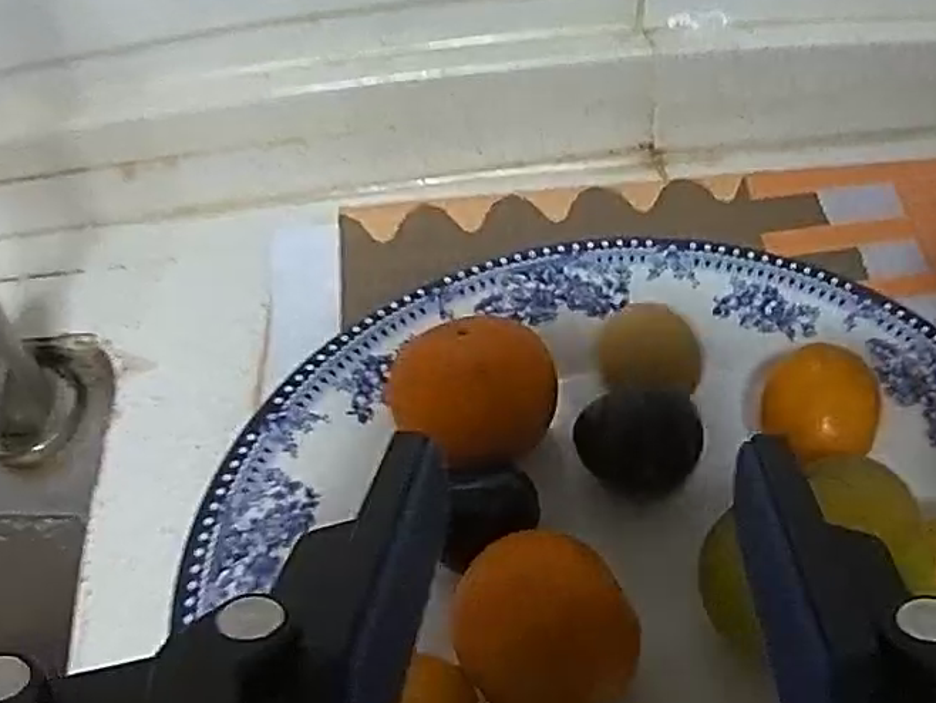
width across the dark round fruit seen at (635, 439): 3 cm.
